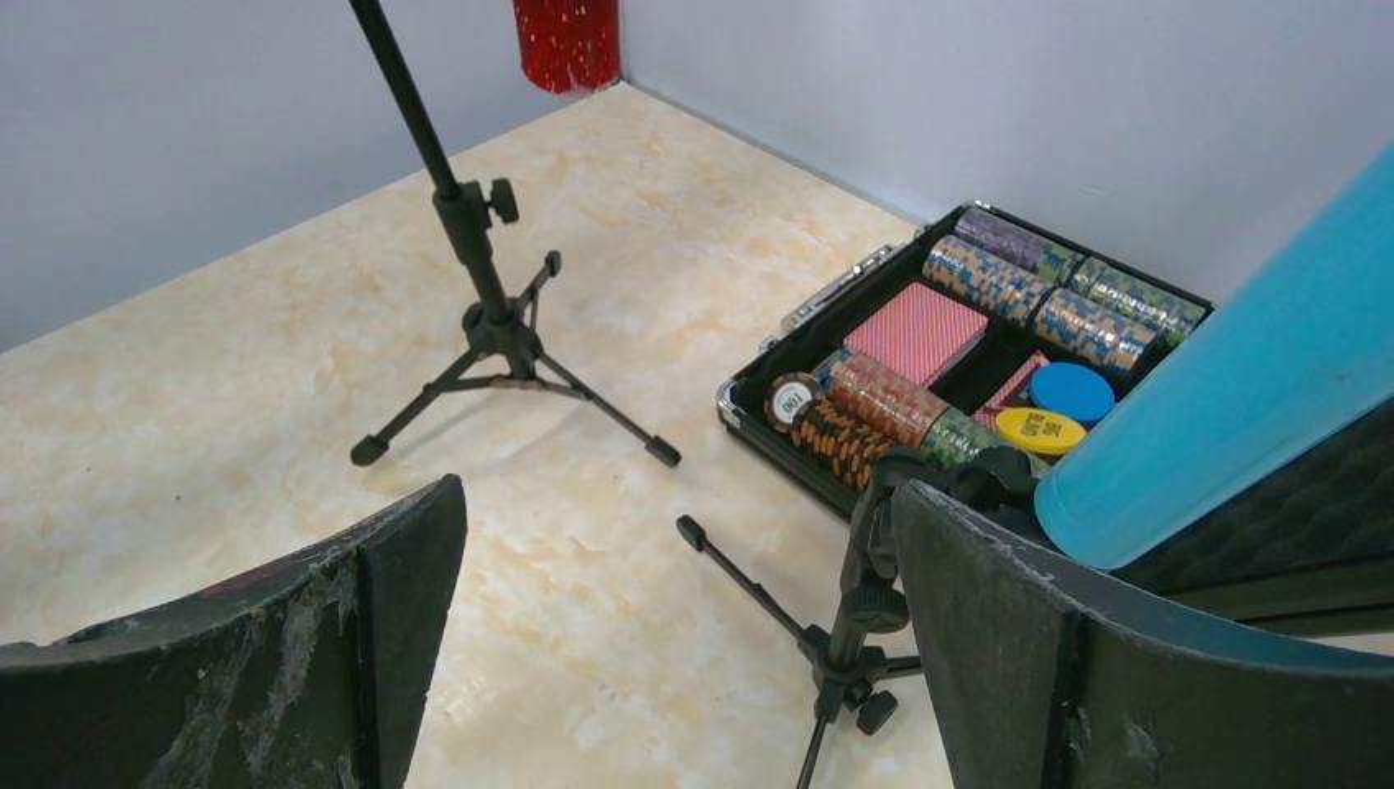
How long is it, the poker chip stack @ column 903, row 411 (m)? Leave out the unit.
0.071
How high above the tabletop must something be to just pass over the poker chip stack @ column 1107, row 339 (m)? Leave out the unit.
0.048
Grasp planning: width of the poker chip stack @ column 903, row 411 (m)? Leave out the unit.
0.035
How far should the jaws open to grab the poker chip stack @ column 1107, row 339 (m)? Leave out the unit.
0.035
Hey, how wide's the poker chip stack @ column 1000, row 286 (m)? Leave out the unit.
0.037
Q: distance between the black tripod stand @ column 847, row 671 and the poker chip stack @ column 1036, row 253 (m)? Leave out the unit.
0.349
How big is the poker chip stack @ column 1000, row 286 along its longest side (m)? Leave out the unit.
0.085
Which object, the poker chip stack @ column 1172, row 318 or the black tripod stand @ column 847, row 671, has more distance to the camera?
poker chip stack
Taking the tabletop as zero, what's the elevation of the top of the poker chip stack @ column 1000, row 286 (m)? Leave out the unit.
0.048
